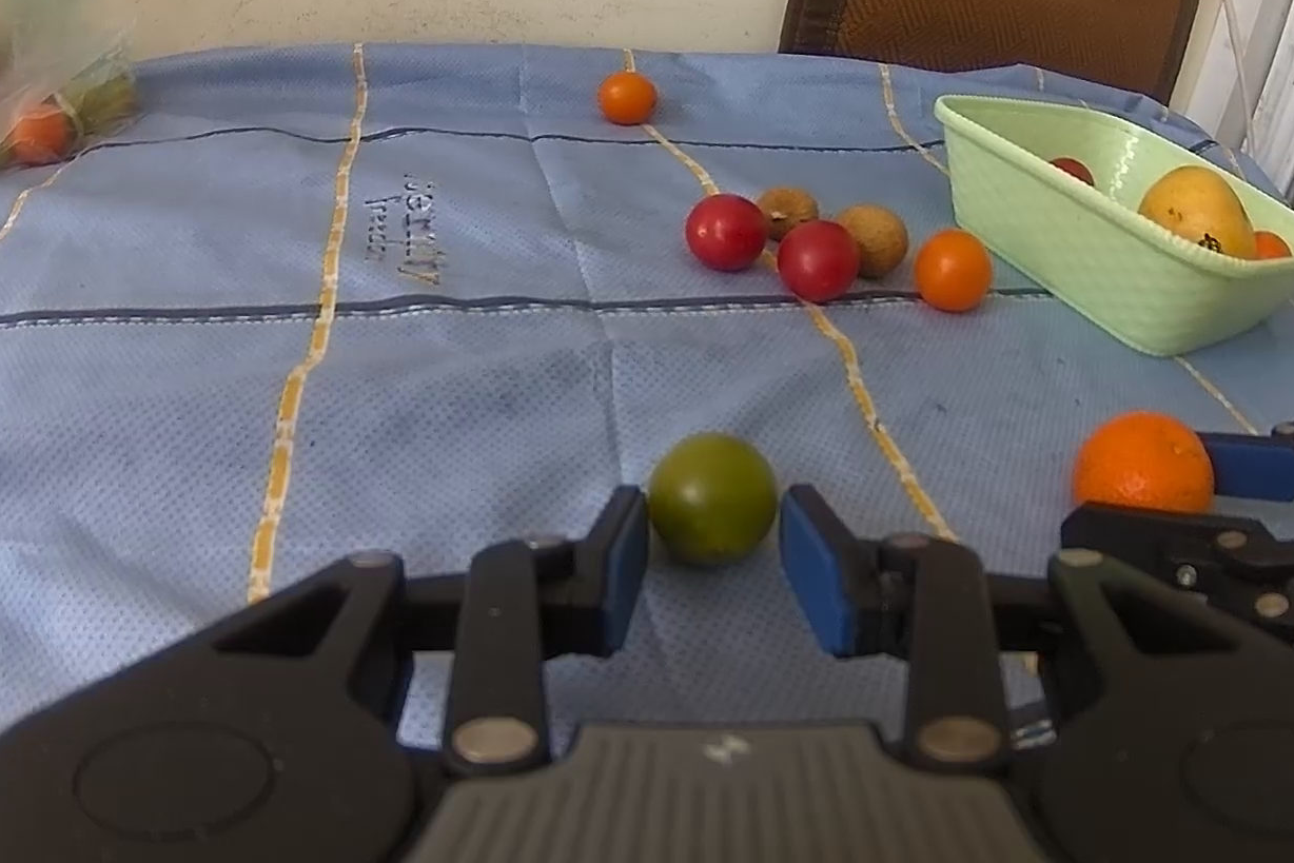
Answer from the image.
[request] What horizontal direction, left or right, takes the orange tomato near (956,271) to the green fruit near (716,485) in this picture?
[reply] Left.
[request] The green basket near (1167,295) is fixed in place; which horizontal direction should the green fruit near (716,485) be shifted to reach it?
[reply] Right.
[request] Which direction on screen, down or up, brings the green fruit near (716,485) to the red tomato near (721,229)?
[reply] Up.
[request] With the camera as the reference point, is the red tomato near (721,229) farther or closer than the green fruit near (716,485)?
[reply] Farther.
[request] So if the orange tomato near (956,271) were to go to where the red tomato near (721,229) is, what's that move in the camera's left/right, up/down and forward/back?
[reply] Left by 83 millimetres / up by 14 millimetres / back by 2 millimetres.
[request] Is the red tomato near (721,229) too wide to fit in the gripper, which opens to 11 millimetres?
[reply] Yes.
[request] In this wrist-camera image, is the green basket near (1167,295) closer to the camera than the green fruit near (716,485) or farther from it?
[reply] Farther.
